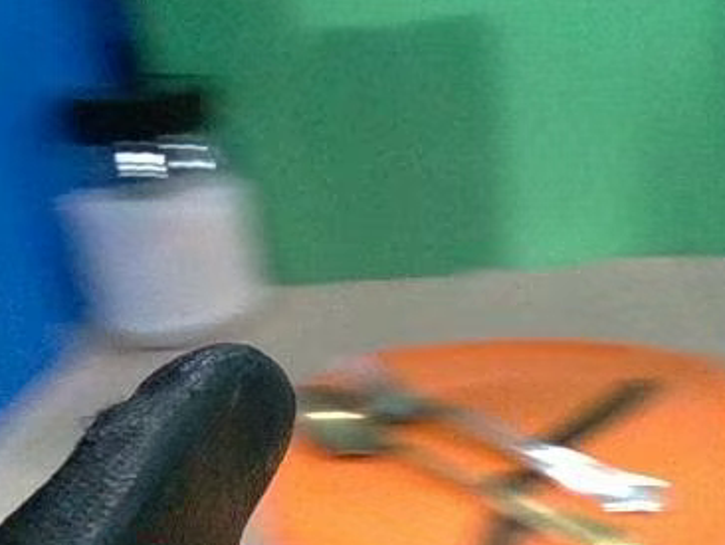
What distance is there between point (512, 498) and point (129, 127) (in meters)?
0.308

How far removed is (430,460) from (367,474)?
3.0 cm

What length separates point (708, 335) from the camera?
470mm

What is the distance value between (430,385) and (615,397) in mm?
98

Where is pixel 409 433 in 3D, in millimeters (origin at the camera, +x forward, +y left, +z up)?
(394, -23, -79)

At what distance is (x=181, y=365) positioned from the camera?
9.2 cm

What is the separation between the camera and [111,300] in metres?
0.543

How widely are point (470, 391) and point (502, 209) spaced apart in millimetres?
209

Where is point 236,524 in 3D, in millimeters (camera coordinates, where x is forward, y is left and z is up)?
(87, 13, -27)

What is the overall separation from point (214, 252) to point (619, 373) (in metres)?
0.275

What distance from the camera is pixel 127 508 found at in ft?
0.219

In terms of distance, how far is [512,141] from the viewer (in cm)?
57.6

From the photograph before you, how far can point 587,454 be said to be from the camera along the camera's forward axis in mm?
358

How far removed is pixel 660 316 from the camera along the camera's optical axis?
508 mm

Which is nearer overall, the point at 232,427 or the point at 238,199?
the point at 232,427

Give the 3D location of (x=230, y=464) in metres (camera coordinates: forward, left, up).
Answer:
(0.085, 0.014, -0.020)

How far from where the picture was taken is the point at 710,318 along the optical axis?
49.5 centimetres

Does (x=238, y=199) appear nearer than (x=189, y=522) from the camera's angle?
No

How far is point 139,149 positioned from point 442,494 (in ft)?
0.934

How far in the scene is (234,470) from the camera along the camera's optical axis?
0.086m
